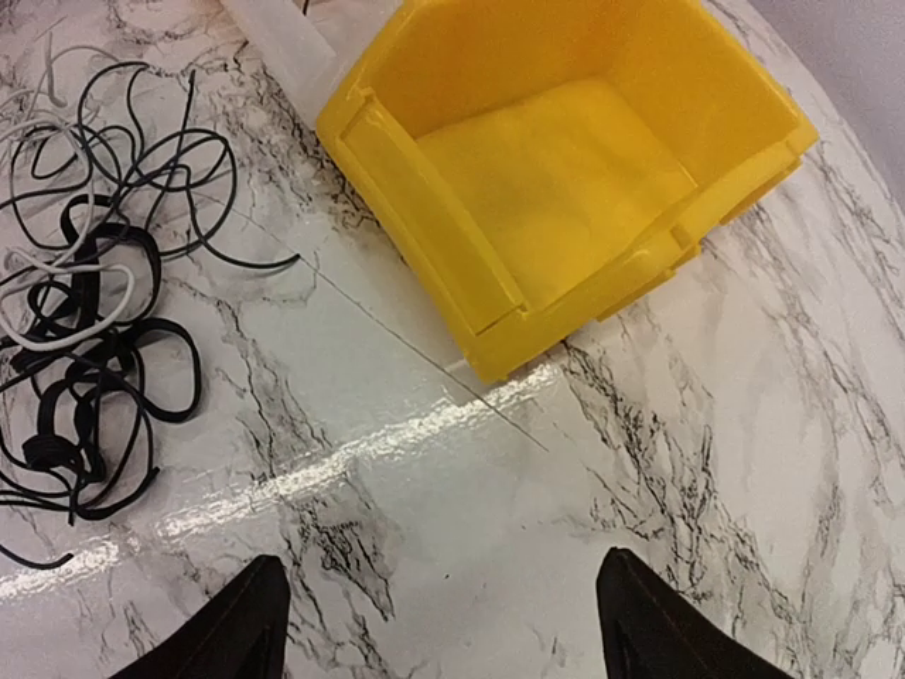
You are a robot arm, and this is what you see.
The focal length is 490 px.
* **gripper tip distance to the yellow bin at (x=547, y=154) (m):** 0.192
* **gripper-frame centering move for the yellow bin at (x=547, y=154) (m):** 0.051 right; 0.070 up
